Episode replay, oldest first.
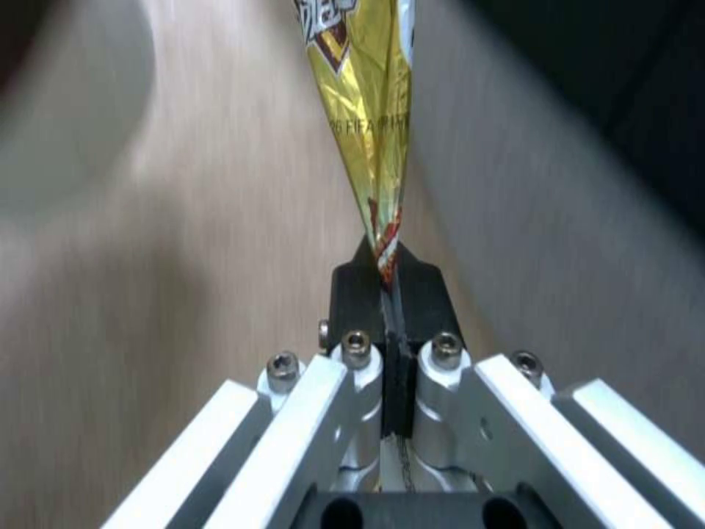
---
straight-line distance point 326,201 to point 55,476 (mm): 326
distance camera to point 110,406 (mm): 330
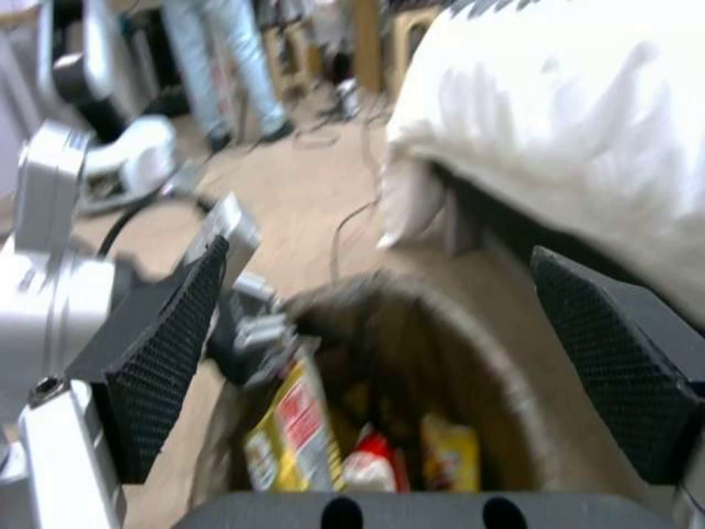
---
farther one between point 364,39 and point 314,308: point 364,39
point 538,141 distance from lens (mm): 498
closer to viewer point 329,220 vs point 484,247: point 484,247
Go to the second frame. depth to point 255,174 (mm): 1790
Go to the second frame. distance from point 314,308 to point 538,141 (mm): 375
